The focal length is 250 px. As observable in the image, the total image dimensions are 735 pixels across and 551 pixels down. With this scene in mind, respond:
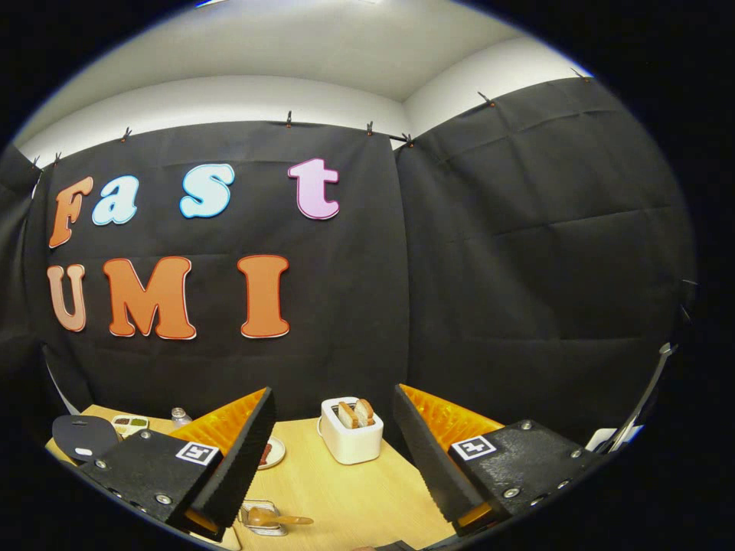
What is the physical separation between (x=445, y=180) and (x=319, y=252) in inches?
24.31

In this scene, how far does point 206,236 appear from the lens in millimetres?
651

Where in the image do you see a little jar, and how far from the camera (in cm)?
[181,417], 38.5 cm

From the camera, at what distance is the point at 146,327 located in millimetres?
540

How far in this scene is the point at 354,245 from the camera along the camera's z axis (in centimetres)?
86.9

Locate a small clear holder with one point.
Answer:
(259, 514)

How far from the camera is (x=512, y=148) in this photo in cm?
64.0

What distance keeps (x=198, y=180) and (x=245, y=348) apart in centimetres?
66.4

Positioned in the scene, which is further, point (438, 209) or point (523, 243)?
point (438, 209)

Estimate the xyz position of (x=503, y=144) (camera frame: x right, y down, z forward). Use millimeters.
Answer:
(518, -532, 670)

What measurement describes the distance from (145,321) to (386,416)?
3.215ft

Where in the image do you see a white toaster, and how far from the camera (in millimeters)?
(351, 436), 437 millimeters

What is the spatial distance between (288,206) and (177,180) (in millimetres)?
421

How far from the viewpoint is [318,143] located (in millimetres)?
864

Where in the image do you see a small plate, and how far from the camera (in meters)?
[272,453], 0.467 meters

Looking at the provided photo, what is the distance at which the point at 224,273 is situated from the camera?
673 millimetres

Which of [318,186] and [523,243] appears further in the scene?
[318,186]

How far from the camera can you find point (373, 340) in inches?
33.69

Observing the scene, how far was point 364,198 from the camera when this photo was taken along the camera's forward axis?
0.929 m

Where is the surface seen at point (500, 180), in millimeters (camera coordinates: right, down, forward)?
(467, -361, 696)

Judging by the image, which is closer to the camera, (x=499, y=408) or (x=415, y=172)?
(x=499, y=408)

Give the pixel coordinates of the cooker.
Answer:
(83, 436)
